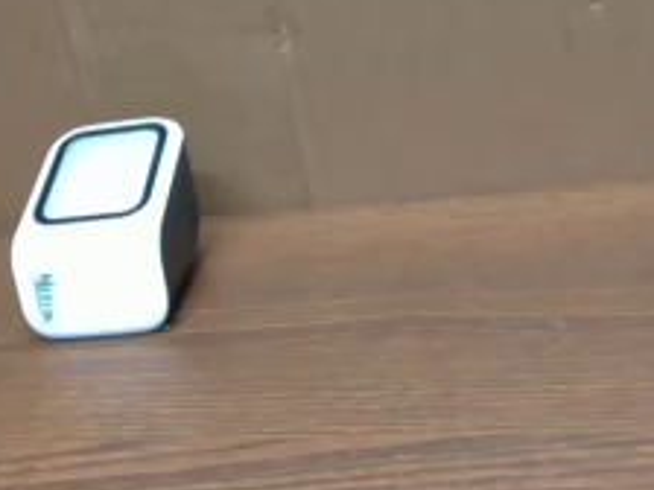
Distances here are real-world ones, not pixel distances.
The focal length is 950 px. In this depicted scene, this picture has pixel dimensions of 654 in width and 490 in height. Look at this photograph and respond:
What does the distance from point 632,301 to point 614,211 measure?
0.359ft

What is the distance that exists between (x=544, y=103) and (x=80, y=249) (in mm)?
299

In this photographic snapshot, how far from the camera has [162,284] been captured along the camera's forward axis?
52.0cm

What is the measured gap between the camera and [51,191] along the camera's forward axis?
1.822ft

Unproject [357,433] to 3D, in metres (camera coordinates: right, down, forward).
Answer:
(0.013, 0.083, 0.419)

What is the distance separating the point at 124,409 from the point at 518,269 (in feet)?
0.743

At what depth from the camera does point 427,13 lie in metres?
0.590

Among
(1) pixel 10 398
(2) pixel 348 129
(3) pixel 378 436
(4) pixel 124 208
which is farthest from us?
(2) pixel 348 129

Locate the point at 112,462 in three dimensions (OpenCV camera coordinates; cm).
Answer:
(-9.8, 9.9, 43.0)

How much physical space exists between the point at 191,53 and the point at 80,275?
18.8cm

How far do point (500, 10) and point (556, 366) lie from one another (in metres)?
0.244

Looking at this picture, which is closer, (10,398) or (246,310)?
(10,398)

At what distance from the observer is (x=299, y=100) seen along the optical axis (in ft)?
2.074

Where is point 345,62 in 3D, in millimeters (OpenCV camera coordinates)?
(12, -118, 614)

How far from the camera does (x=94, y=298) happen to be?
0.526 meters

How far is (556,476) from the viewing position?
37.3 centimetres

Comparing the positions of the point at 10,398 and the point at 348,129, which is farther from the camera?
the point at 348,129

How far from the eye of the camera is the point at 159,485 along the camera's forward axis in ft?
1.342

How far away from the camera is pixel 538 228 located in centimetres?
57.1

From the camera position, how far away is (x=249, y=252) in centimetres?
61.0

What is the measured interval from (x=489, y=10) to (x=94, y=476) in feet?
1.176

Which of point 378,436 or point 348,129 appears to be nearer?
point 378,436

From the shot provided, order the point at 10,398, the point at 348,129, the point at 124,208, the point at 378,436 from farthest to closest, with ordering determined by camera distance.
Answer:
1. the point at 348,129
2. the point at 124,208
3. the point at 10,398
4. the point at 378,436
